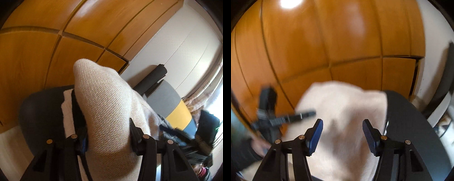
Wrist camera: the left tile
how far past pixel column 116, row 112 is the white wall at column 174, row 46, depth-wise about 28.9in
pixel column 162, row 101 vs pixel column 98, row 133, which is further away pixel column 162, row 101
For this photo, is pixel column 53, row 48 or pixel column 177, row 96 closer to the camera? pixel column 53, row 48
